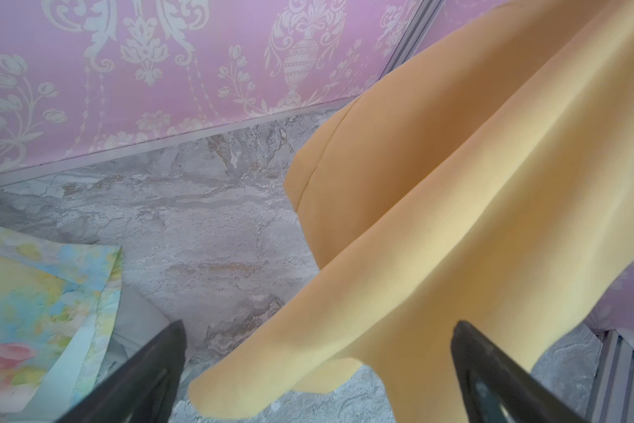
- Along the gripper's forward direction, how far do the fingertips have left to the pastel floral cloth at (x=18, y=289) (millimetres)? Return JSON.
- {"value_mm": 124}
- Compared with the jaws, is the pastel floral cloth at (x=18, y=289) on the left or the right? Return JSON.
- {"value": "left"}
